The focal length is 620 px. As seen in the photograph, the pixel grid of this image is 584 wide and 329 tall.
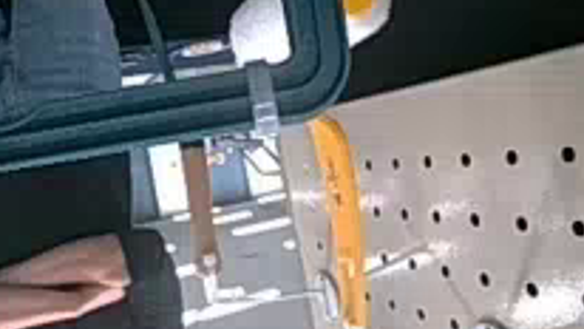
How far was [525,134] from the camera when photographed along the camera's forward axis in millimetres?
268

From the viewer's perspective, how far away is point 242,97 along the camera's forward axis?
0.137 metres

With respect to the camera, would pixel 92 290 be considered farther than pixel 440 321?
Yes

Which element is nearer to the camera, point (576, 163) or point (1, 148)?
point (1, 148)

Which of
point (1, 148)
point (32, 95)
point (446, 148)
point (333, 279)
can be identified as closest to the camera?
point (1, 148)

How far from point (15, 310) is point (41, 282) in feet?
0.256

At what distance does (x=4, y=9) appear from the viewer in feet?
4.202

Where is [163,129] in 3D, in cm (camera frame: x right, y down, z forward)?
(-2.9, -0.8, 13.5)

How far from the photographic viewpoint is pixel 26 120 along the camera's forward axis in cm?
13.0

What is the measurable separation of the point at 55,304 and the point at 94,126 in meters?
1.249

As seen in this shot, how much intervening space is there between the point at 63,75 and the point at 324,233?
3.058 feet

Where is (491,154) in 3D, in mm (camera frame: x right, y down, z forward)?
(89, -4, 288)

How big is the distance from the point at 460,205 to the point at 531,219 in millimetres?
44

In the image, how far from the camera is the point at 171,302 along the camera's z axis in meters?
1.463

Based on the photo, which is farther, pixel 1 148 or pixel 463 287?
pixel 463 287

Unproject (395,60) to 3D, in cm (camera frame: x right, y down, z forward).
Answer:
(6.0, -6.2, 37.6)

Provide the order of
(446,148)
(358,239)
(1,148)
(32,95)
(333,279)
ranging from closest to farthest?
(1,148), (358,239), (446,148), (333,279), (32,95)

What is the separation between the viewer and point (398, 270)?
14.70 inches

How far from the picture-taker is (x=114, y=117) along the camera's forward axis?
0.439ft

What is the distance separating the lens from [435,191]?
0.328 meters

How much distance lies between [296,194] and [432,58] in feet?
0.557

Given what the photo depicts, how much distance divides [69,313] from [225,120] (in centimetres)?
127.7

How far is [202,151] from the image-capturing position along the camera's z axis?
40.9 cm
